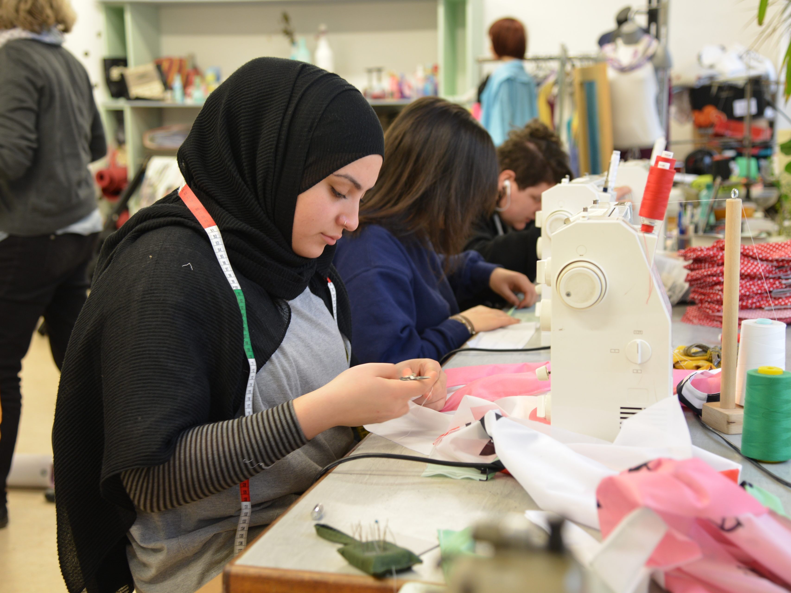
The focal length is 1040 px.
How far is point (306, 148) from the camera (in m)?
1.337
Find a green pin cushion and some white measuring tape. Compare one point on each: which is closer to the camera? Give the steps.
Green pin cushion: at (369, 553), depth ~ 102.8 cm
White measuring tape: at (248, 346), depth ~ 131.3 cm
Compare the depths: 102.8 < 131.3
Closer: green pin cushion
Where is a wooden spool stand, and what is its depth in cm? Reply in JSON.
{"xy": [730, 329], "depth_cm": 133.0}
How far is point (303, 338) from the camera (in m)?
1.455
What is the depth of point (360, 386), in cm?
124.6
